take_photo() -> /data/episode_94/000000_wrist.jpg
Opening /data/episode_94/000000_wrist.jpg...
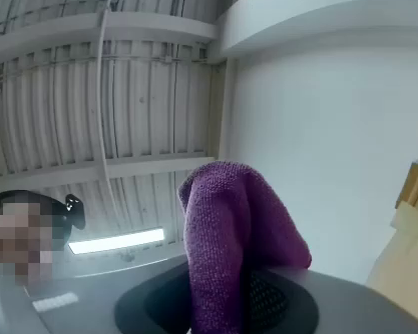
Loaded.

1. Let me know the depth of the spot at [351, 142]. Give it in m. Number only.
0.6
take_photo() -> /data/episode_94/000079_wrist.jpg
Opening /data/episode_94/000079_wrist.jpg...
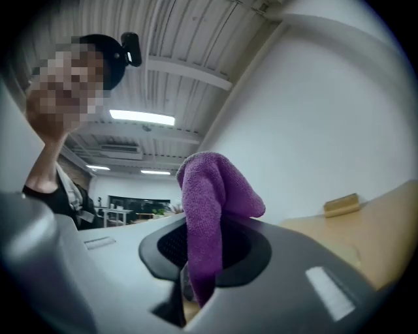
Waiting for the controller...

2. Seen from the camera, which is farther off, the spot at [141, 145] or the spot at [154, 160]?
spot at [154, 160]
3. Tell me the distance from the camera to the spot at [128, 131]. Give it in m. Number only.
1.9
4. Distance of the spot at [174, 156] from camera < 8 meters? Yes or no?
yes
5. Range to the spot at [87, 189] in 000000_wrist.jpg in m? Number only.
1.6
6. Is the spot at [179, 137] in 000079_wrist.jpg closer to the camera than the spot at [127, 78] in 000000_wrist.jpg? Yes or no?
no
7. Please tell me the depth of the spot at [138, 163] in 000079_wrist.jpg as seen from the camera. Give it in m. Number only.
3.6
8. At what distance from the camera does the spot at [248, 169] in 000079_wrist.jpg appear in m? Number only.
1.1
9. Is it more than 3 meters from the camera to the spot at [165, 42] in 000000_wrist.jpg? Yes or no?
no
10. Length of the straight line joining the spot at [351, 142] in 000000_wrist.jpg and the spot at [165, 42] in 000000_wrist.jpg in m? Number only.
2.0
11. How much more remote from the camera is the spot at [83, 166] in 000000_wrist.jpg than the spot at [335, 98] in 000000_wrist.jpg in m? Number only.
0.7
